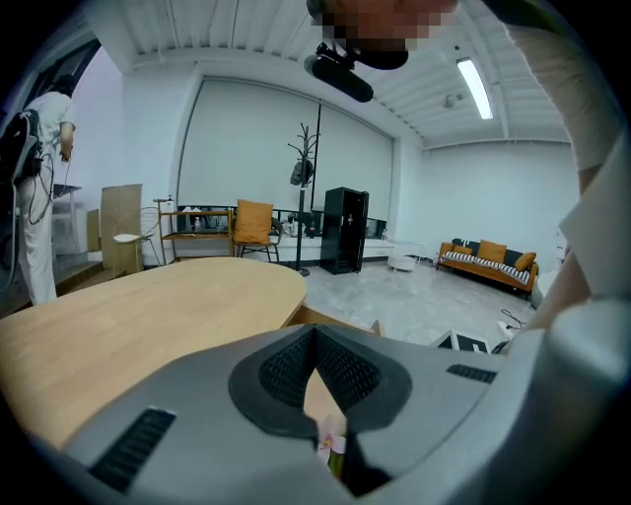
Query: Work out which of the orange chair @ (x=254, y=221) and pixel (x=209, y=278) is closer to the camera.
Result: Pixel (x=209, y=278)
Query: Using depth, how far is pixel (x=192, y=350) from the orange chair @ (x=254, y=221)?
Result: About 1.43 meters
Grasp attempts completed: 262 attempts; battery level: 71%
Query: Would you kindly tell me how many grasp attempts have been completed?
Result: 262 grasp attempts have been completed.
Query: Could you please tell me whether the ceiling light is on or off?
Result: Switched on
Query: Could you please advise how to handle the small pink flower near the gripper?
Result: Please hold it gently by the stem so the delicate petals aren't crushed.
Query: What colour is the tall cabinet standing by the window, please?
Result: Black
